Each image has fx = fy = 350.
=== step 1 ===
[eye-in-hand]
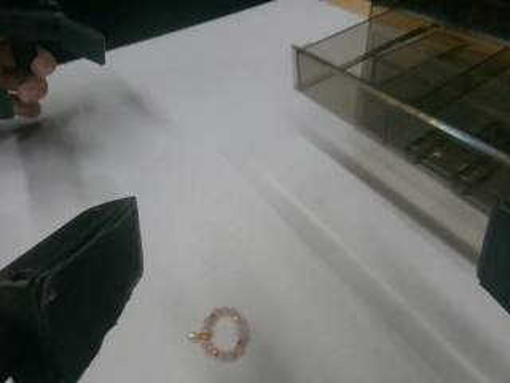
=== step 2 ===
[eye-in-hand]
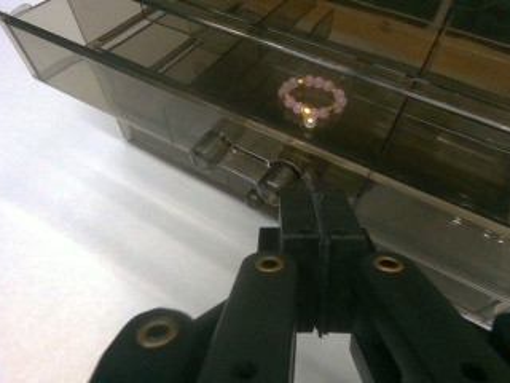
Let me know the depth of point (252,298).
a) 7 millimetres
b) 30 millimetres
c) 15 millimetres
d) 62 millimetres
d) 62 millimetres
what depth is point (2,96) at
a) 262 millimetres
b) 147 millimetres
a) 262 millimetres
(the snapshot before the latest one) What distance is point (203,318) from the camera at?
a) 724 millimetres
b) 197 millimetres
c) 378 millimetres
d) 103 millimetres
b) 197 millimetres
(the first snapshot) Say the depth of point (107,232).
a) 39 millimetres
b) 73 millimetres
b) 73 millimetres
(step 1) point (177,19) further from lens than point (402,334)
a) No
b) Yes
b) Yes
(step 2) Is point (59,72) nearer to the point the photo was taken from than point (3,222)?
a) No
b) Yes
b) Yes
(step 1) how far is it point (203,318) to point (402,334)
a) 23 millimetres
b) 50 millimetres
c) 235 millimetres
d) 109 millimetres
d) 109 millimetres
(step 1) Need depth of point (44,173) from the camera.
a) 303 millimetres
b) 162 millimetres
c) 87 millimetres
a) 303 millimetres
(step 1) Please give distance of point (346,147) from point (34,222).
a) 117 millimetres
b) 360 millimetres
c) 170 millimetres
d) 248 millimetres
d) 248 millimetres
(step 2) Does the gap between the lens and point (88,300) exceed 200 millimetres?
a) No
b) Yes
a) No
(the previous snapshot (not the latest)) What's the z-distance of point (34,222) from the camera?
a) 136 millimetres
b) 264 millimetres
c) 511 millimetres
b) 264 millimetres
